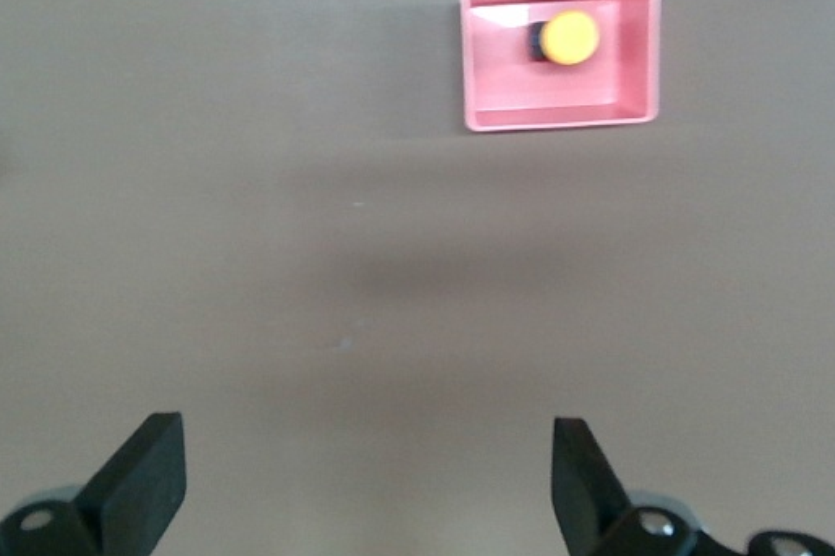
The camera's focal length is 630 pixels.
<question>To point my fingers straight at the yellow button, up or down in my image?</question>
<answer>Up.</answer>
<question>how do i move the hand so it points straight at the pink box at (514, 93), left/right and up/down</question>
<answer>0.100 m to the right, 0.112 m up.</answer>
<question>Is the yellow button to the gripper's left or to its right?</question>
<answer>Right.</answer>
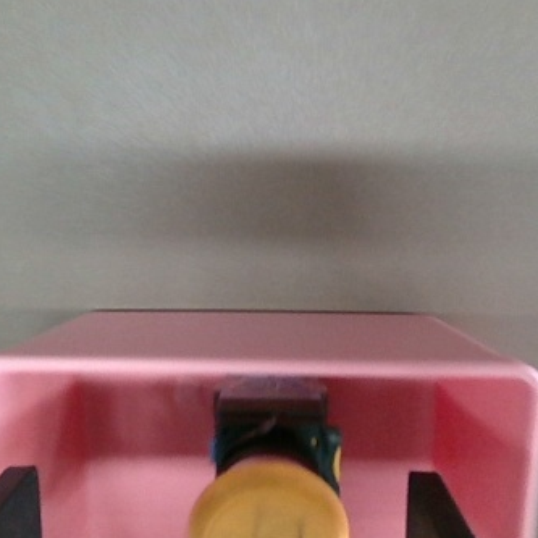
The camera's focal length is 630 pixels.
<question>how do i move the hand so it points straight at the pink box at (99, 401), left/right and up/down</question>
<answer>0.050 m to the left, 0.002 m up.</answer>
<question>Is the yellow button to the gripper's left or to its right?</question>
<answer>Right.</answer>
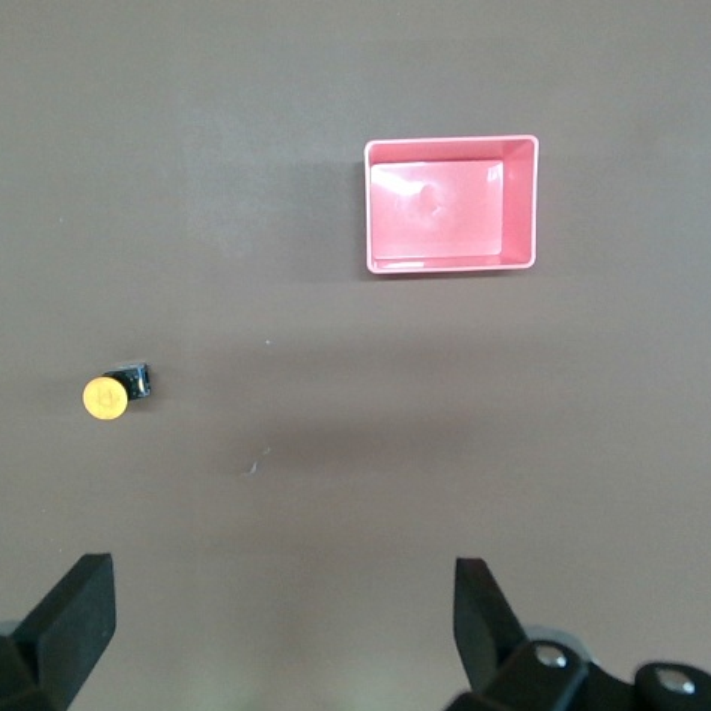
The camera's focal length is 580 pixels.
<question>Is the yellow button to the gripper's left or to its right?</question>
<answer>Left.</answer>
